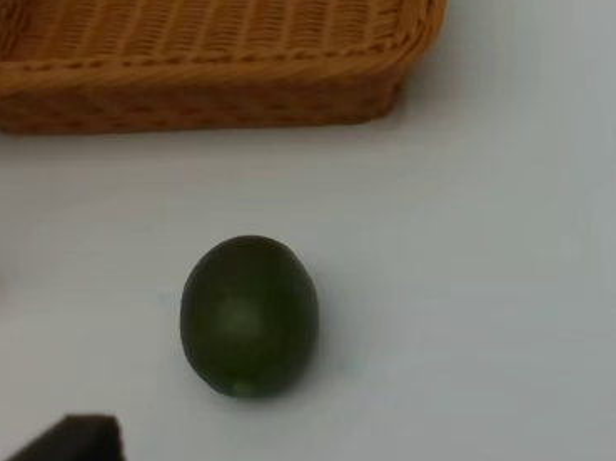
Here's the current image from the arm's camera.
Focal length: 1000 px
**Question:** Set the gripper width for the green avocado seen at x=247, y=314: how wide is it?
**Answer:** 57 mm

